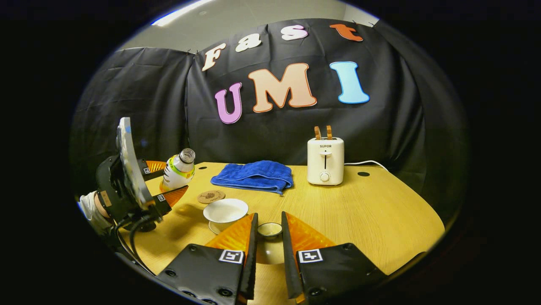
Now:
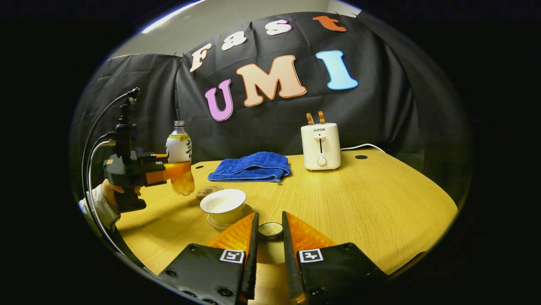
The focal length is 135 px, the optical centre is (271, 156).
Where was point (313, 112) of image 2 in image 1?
[322, 125]
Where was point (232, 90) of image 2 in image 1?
[242, 94]
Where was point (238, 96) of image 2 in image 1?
[248, 101]
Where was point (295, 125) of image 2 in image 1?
[302, 136]
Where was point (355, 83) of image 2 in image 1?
[366, 97]
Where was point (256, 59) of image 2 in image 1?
[269, 64]
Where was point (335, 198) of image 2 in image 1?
[332, 215]
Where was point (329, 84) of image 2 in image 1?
[340, 97]
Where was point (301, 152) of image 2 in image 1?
[305, 164]
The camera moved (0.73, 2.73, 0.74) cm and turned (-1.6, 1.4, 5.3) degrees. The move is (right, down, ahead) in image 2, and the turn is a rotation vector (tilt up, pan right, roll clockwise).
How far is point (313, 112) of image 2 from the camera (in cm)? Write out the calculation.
Same point in image 1: (322, 125)
Lens distortion: too large to triangulate
Depth ~ 62.1 cm
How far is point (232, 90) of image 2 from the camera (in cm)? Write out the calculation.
Same point in image 1: (242, 94)
Lens distortion: too large to triangulate
Depth ~ 74.2 cm
